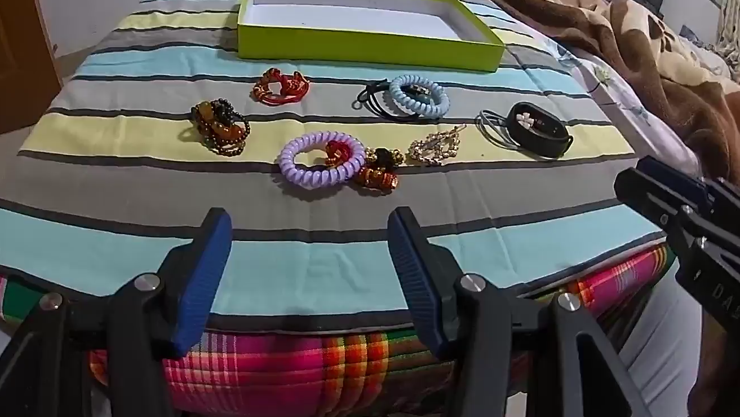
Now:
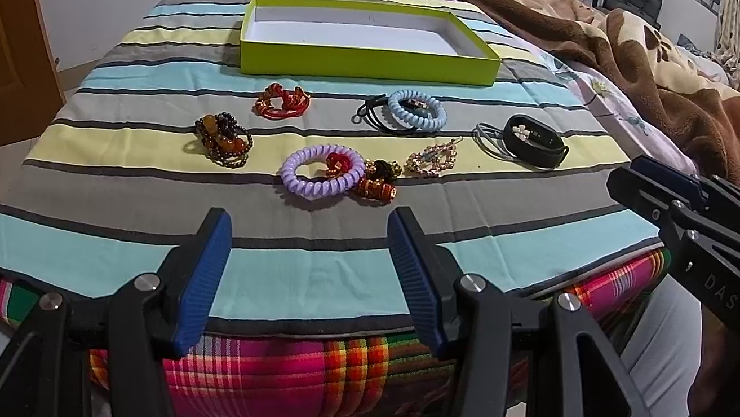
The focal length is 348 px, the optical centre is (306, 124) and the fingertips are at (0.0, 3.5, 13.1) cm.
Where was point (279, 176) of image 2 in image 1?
[277, 164]
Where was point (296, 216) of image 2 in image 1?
[295, 206]
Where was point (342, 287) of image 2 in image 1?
[341, 281]
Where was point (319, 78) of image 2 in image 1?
[319, 63]
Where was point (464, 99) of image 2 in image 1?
[466, 84]
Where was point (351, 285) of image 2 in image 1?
[350, 279]
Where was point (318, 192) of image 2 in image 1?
[317, 181]
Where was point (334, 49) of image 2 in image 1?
[334, 33]
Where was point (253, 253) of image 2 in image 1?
[250, 244]
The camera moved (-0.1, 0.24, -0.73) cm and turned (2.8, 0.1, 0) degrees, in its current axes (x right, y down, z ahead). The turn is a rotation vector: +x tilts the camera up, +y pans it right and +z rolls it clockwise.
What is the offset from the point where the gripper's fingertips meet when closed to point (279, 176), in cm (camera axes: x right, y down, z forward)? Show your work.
Match in image 1: (277, 164)
Lens distortion: small
Corrected for the turn = (277, 164) rotated by (-2.8, -0.1, 0) degrees = (276, 181)
Parallax in y = 181 − 176 = 5 px, too small to triangulate
Estimated depth ≈ 22.5 cm
Right of the camera = (x − centre x) × depth ÷ focal length = (279 − 306) × 22.5 ÷ 348 = -1.7 cm
Down from the camera = (y − centre y) × depth ÷ focal length = (176 − 124) × 22.5 ÷ 348 = 3.4 cm
From the fingertips = (right, down, depth) − fingertips = (-1.7, 3.4, 22.5) − (0.0, 3.5, 13.1) = (-1.7, -0.1, 9.4) cm
Between the fingers? no
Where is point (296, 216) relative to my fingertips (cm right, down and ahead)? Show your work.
Match in image 1: (295, 206)
Lens distortion: small
Corrected for the turn = (295, 206) rotated by (-2.8, -0.1, 0) degrees = (294, 224)
Parallax in y = 224 − 216 = 8 px, too small to triangulate
Estimated depth ≈ 19.9 cm
Right of the camera = (x − centre x) × depth ÷ focal length = (296 − 306) × 19.9 ÷ 348 = -0.6 cm
Down from the camera = (y − centre y) × depth ÷ focal length = (216 − 124) × 19.9 ÷ 348 = 5.3 cm
From the fingertips = (right, down, depth) − fingertips = (-0.6, 5.3, 19.9) − (0.0, 3.5, 13.1) = (-0.6, 1.8, 6.8) cm
Between the fingers? no
